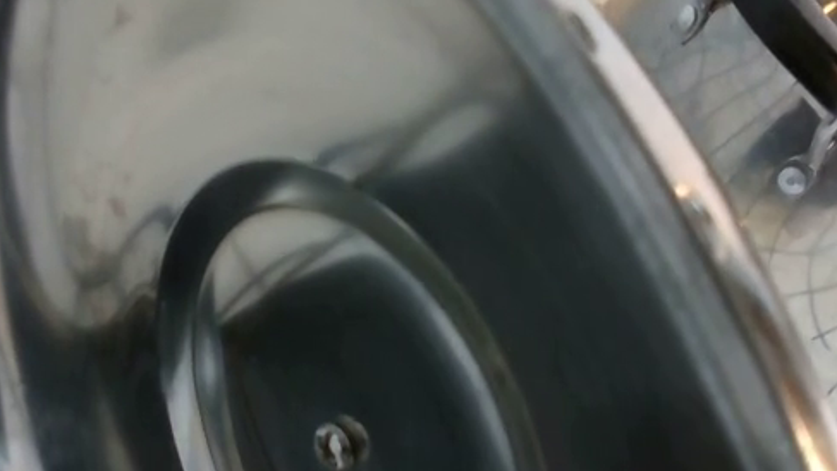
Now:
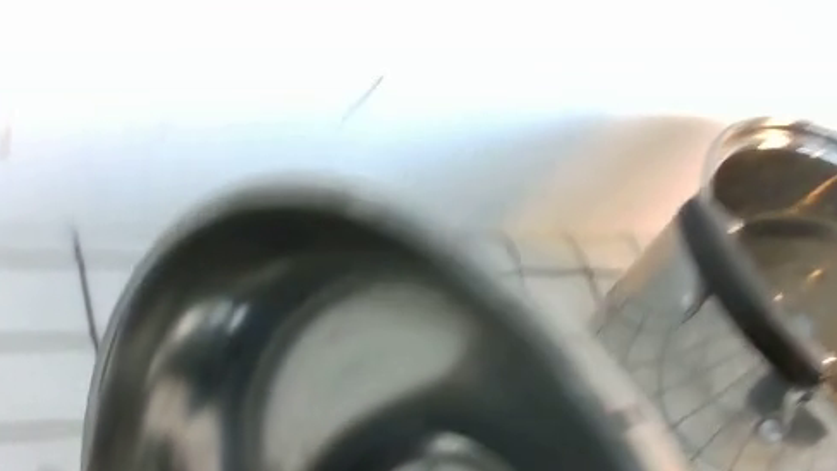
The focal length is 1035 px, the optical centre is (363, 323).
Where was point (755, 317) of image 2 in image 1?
[783, 20]
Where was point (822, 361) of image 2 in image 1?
out of view
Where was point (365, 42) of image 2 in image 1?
out of view
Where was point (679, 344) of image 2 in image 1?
[674, 79]
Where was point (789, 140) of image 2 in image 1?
out of view
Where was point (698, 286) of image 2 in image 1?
out of view
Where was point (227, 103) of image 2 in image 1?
out of view
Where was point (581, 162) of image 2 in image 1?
out of view
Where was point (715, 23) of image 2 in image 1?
out of view
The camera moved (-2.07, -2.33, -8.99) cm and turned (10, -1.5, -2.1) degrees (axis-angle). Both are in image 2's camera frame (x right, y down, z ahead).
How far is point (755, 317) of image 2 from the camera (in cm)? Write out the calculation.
In image 1: (783, 20)
Lens distortion: small
Corrected for the turn = (783, 20) rotated by (-10, 1.5, 2.1) degrees = (808, 222)
Shift in y = 222 - 317 = -95 px
Pixels from centre = 222 - 323 = -101 px
Depth = (focal length * move down - pixels from centre * move ahead) / shift = (1035 * (-2.33) - (-101) * (-8.99)) / (-95) = (-2411.55 - 907.99) / (-95) = -3319.54 / (-95) = 34.9 cm
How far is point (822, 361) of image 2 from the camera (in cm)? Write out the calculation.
In image 1: out of view, so can't triangulate
Depth by eye ~ 35.4 cm
